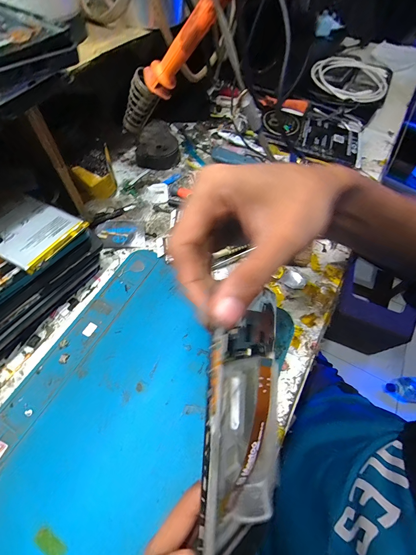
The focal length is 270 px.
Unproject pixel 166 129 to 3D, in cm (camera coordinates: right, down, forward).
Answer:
(-6.4, -22.5, 40.7)

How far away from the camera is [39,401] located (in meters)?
0.23

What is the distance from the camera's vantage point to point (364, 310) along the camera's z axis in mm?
926

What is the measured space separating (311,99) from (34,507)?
669 millimetres

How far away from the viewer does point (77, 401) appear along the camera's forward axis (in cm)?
22.9

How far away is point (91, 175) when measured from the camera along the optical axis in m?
0.32

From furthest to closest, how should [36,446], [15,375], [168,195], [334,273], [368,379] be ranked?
1. [368,379]
2. [168,195]
3. [334,273]
4. [15,375]
5. [36,446]

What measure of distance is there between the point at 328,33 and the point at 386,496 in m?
0.90

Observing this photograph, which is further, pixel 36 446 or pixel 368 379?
pixel 368 379

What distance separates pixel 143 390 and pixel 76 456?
2.63 inches

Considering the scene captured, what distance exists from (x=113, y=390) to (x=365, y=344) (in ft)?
3.70

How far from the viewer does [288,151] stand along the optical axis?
40.9cm

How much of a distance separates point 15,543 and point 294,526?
0.28m

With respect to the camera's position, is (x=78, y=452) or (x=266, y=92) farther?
(x=266, y=92)

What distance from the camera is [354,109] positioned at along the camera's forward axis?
1.551ft

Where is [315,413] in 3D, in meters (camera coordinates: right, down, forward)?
(0.184, 0.232, 0.457)

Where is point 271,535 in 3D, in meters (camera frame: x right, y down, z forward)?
(0.080, 0.326, 0.337)

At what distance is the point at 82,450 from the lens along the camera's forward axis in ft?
0.69

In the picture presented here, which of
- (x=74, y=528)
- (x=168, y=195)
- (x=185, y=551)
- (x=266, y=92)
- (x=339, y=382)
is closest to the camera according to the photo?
(x=185, y=551)

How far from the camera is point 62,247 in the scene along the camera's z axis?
0.22 metres

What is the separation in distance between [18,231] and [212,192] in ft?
0.60

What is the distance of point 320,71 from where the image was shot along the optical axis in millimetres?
531

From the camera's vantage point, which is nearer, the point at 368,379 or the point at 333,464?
the point at 333,464
